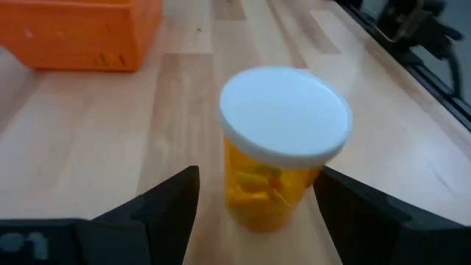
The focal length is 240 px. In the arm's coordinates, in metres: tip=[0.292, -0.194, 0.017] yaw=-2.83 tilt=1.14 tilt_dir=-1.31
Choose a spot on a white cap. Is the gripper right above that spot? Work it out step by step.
White cap: pixel (285, 112)
Where the gripper would land: (259, 177)
Error right in the image ≈ -0.001 m
Error up in the image ≈ -0.008 m (measured parallel to the ground, though from here the point appears above the landing spot)
Image right, in the arm's axes = (cos(yaw), sin(yaw)) = (cos(-2.83), sin(-2.83)) = (-0.952, -0.307)
Image up, in the arm's axes = (-sin(yaw), cos(yaw)) = (0.307, -0.952)
Move = error right × image right + error up × image up = -0.001 × (-0.952, -0.307) + (-0.008) × (0.307, -0.952) = (-0.002, 0.008) m
Goal = tip + move = (0.292, -0.194) + (-0.002, 0.008) = (0.290, -0.186) m
Length of the move = √((-0.002)² + 0.008²) = 0.008 m
Lined up (within 0.02 m)? 0.008 < 0.02, so yes
